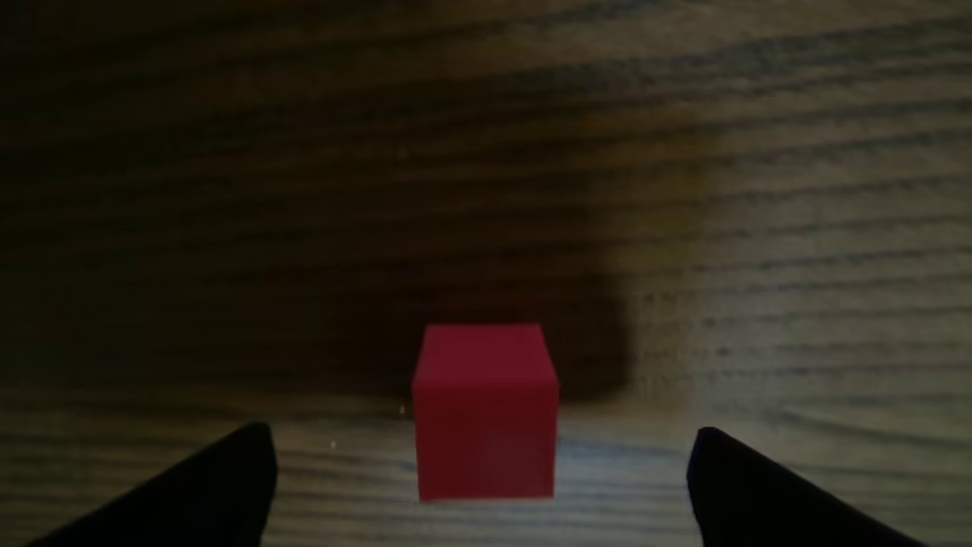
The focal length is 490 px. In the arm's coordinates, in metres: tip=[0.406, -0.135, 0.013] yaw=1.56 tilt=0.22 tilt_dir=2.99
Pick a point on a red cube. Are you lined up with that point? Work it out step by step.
Red cube: pixel (483, 386)
Going straight down, the gripper lands at: (477, 456)
Error right in the image ~ 0.001 m
Error up in the image ~ 0.019 m
Image right, in the arm's axes = (cos(yaw), sin(yaw)) = (cos(1.56), sin(1.56)) = (0.011, 1.000)
Image up, in the arm's axes = (-sin(yaw), cos(yaw)) = (-1.000, 0.011)
Move = error right * image right + error up * image up = 0.001 * (0.011, 1.000) + 0.019 * (-1.000, 0.011) = (-0.019, 0.001) m
New position = tip + move = (0.406, -0.135) + (-0.019, 0.001) = (0.387, -0.134) m
Length of the move = sqrt((-0.019)**2 + 0.001**2) = 0.019 m
Lined up (within 0.02 m)? 0.019 < 0.02, so yes
